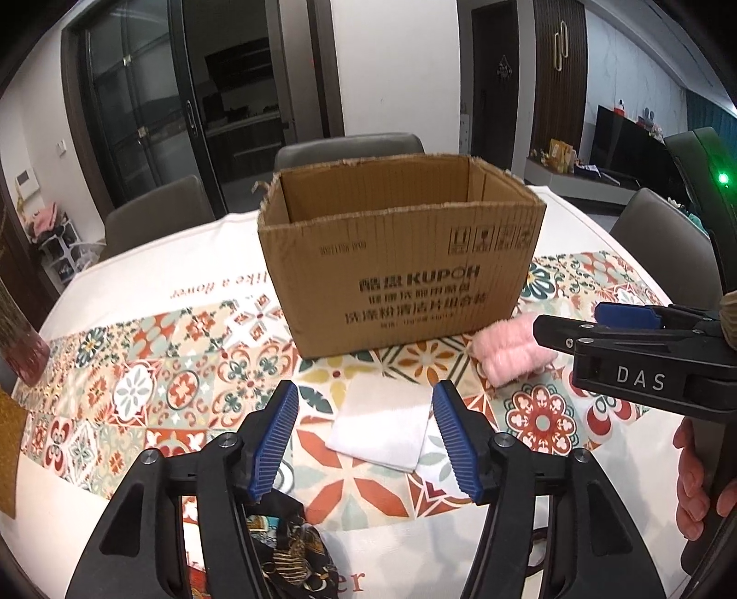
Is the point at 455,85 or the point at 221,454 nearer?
the point at 221,454

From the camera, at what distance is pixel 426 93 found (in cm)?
102.7

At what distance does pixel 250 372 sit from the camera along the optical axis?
0.280m

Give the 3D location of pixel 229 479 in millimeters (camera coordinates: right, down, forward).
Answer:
(-33, 40, 54)

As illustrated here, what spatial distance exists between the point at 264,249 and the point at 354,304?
0.087 meters

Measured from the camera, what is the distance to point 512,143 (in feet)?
7.036

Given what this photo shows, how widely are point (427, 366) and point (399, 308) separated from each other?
0.070m

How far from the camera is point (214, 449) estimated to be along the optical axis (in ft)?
0.203

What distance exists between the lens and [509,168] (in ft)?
7.687

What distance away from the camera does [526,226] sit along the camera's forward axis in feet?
0.645

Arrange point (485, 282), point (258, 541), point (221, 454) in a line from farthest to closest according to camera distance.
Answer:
point (485, 282), point (258, 541), point (221, 454)

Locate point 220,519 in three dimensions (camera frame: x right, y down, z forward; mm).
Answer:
(-30, 42, 41)

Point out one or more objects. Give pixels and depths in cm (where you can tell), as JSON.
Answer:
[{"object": "dark patterned fabric", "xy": [295, 553]}, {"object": "patterned cloth", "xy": [152, 369], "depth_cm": 28.6}]

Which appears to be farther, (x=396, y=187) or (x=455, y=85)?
(x=455, y=85)

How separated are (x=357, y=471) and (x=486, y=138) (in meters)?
3.492

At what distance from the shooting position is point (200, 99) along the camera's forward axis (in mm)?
2282

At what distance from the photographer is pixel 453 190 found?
31.4cm

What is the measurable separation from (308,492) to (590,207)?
10.106 feet
